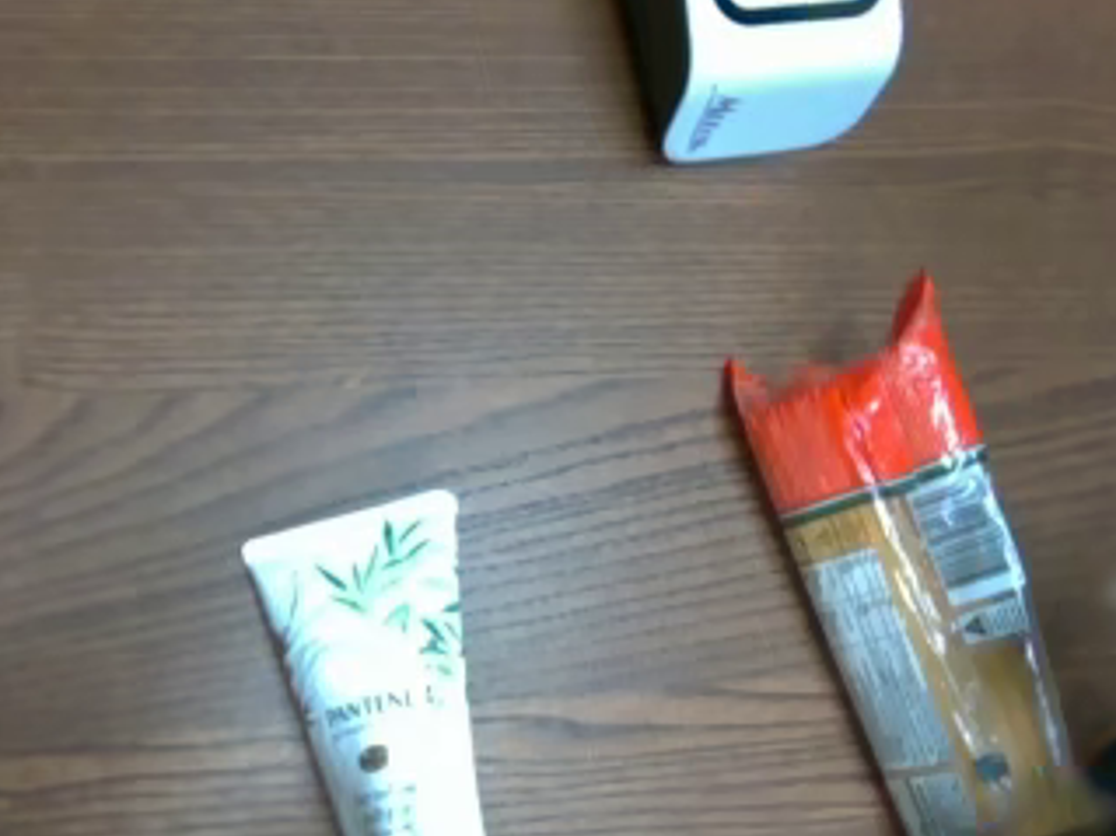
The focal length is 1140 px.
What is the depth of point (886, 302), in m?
0.471
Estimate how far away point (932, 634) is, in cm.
40.9
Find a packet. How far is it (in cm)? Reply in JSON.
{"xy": [865, 435], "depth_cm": 41.0}
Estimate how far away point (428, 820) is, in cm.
36.9
